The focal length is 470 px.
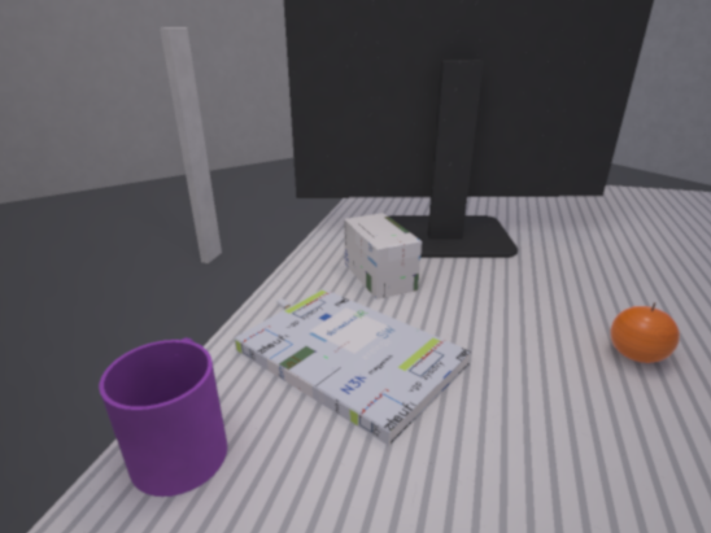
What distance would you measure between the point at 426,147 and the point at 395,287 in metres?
0.25

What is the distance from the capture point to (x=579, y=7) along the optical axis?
66.7 centimetres

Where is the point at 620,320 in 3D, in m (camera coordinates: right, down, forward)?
(0.283, 0.059, 0.511)

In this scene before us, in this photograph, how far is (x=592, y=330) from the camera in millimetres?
573

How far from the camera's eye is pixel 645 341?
0.49 meters

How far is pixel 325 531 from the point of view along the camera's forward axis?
1.110 ft

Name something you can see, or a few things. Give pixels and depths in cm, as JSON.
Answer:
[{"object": "monitor", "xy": [461, 91], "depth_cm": 69.0}, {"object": "mug", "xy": [173, 429], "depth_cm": 33.5}, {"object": "box", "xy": [382, 254], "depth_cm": 60.9}, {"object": "book", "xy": [356, 361], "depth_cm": 48.9}]

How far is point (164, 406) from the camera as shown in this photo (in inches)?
12.74

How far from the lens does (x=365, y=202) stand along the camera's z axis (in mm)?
992

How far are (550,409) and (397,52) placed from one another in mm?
522

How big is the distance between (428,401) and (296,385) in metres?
0.13

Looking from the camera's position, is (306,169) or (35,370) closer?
(306,169)

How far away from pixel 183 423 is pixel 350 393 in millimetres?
163

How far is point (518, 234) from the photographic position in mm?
838

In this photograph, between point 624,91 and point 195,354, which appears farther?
point 624,91

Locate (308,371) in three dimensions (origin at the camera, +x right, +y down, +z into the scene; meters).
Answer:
(-0.049, 0.108, 0.473)

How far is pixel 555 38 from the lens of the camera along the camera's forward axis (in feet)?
2.24
